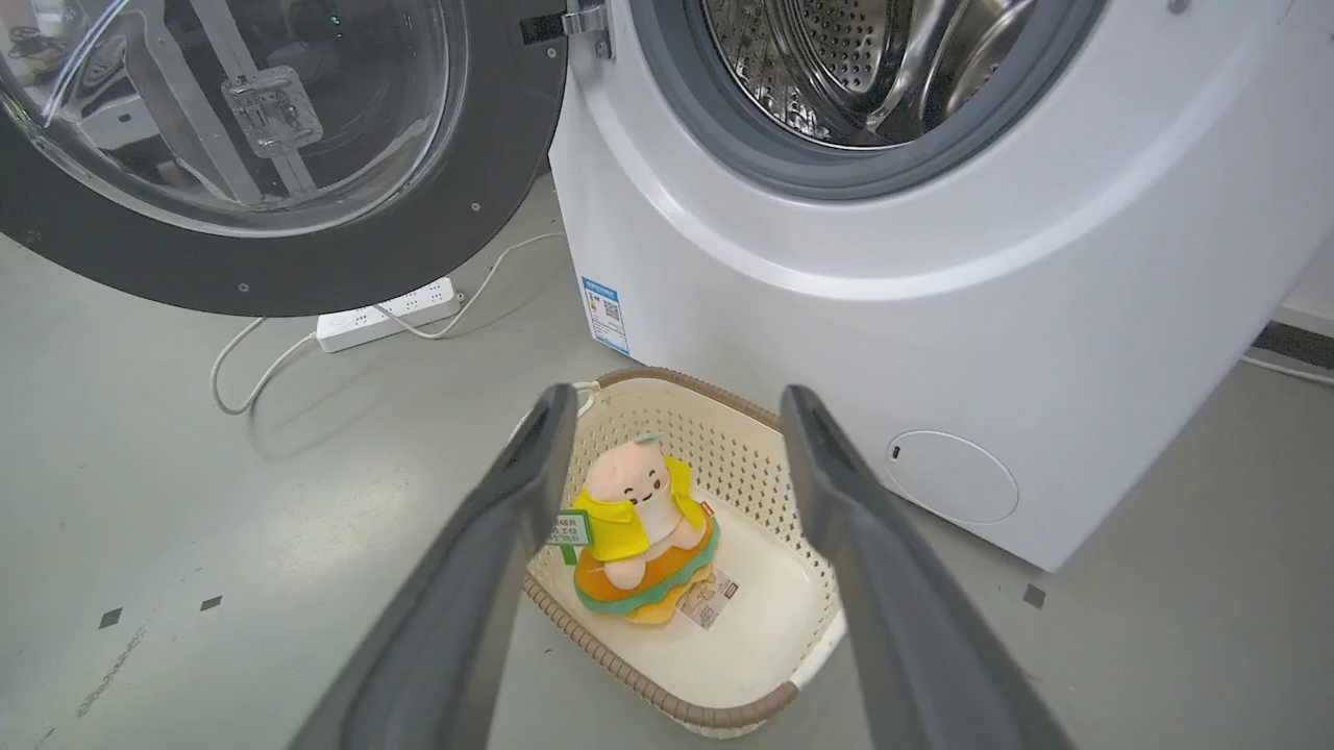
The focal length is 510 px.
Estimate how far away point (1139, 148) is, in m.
0.268
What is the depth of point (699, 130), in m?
0.461
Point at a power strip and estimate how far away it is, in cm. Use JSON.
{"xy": [345, 329], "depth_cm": 86.8}
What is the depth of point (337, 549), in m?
0.581
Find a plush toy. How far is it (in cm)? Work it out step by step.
Location: (646, 558)
Opposite edges: (646, 435), (648, 622)
Apparent size = √((648 − 646)² + (622 − 435)²) = 187 px
True size ≈ 17.1 cm
Distance from the camera = focal length × true size ÷ apparent size = 510 × 17.1 ÷ 187 = 46.6 cm
